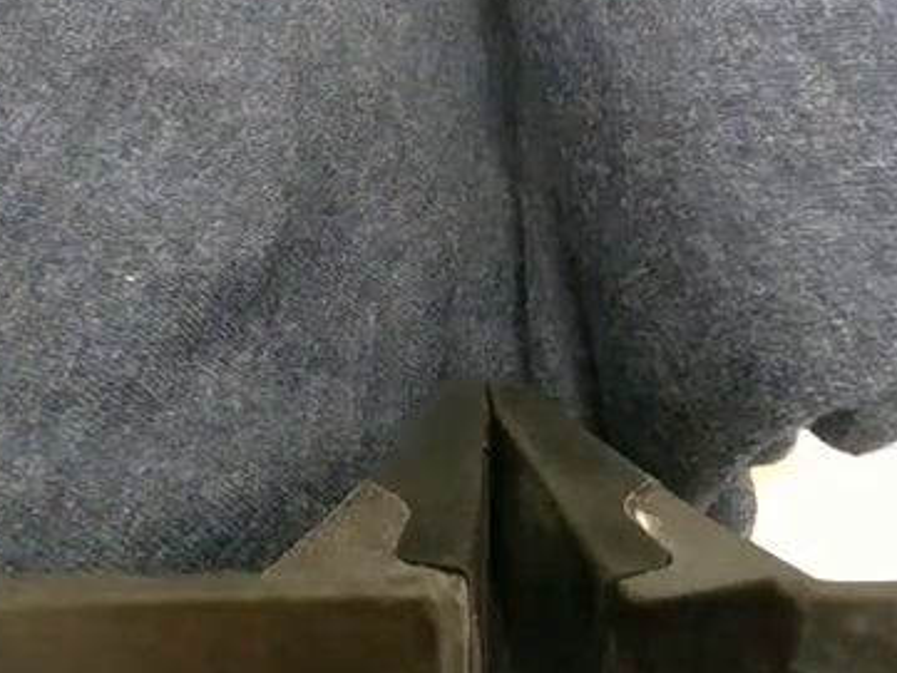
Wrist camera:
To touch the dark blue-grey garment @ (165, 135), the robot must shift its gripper 4 centimeters left, 4 centimeters up and 0 centimeters forward.
